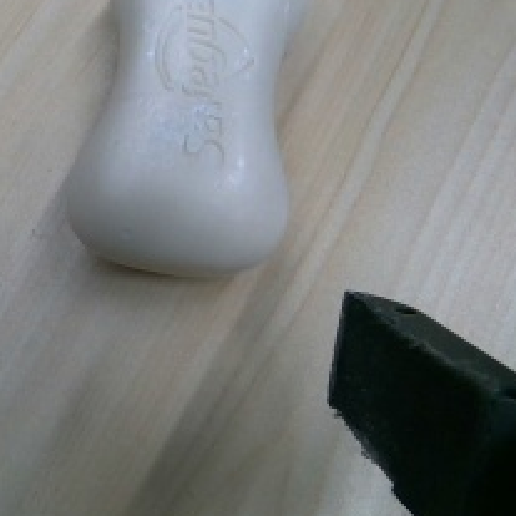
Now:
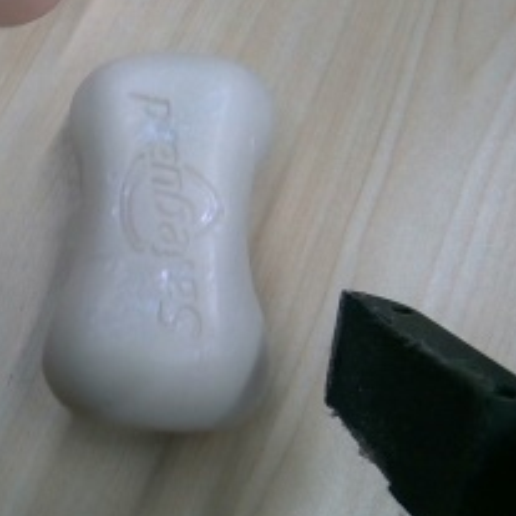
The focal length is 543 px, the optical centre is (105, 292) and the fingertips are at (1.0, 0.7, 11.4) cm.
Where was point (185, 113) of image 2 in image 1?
out of view
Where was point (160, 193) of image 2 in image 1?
[194, 41]
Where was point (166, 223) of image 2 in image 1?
[198, 67]
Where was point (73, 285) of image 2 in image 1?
[105, 121]
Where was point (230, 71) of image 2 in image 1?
out of view
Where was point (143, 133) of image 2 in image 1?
out of view
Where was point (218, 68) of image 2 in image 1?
out of view
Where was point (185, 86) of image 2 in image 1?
out of view
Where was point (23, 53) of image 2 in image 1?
out of view
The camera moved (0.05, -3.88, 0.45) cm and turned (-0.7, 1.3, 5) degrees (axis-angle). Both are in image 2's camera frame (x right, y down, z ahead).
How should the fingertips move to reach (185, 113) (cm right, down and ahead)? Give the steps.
In image 1: out of view, so can't triangulate
Estimated depth: about 12.3 cm
Right of the camera = (x - centre x) * depth / focal length = (185 - 105) * 12.3 / 543 = 1.8 cm
Down from the camera = (y - centre y) * depth / focal length = (113 - 292) * 12.3 / 543 = -4.1 cm
From the fingertips = (right, down, depth) - fingertips = (1.8, -4.1, 12.3) - (1.0, 0.7, 11.4) = (0.8, -4.8, 0.9) cm
Between the fingers? no
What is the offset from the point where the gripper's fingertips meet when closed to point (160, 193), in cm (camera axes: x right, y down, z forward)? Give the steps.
In image 1: (194, 41)
Lens distortion: small
Without the rotation = (194, 41) rotated by (0.7, -1.3, -5) degrees = (159, 27)
Shift in y = 27 - 193 = -166 px
Pixels from centre = 27 - 292 = -265 px
Depth = (focal length * move down - pixels from centre * move ahead) / shift = (543 * (-3.88) - (-265) * 0.45) / (-166) = (-2106.84 - (-119.25)) / (-166) = -1987.59 / (-166) = 12.0 cm
Right of the camera = (x - centre x) * depth / focal length = (160 - 105) * 12.0 / 543 = 1.2 cm
Down from the camera = (y - centre y) * depth / focal length = (193 - 292) * 12.0 / 543 = -2.2 cm
From the fingertips = (right, down, depth) - fingertips = (1.2, -2.2, 12.0) - (1.0, 0.7, 11.4) = (0.2, -2.9, 0.6) cm
Between the fingers? no
